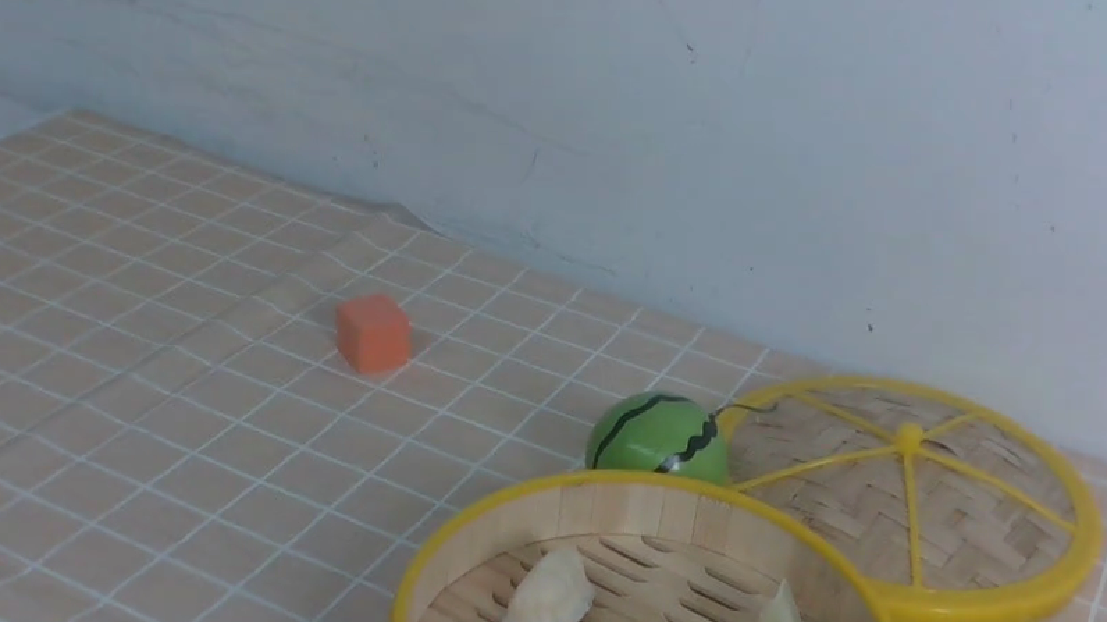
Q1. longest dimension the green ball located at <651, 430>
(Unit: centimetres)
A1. 6.9

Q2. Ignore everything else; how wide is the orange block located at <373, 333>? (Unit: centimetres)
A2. 4.8

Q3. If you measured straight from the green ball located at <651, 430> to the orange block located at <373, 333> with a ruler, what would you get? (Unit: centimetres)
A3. 23.2

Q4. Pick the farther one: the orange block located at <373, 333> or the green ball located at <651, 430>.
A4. orange block

